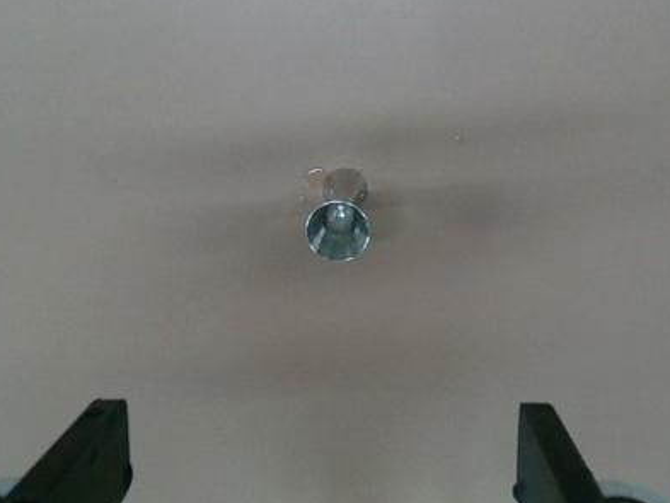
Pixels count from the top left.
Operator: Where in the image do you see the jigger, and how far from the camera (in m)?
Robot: (336, 229), 0.516 m
